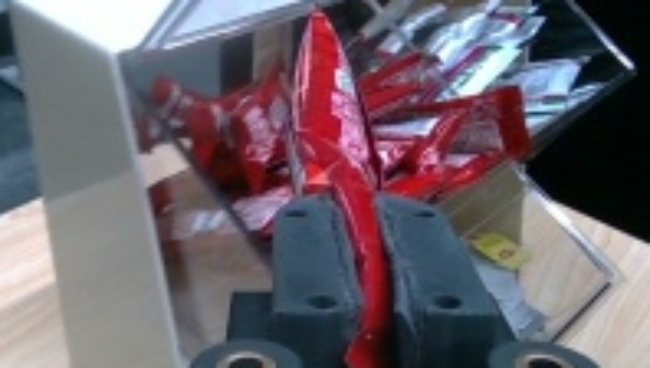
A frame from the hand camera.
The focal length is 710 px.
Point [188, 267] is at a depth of 9.9 inches.
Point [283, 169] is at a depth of 9.0 inches.
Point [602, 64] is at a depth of 15.0 inches.
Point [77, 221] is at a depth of 10.9 inches.
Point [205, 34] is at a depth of 8.9 inches.
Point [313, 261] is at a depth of 3.4 inches.
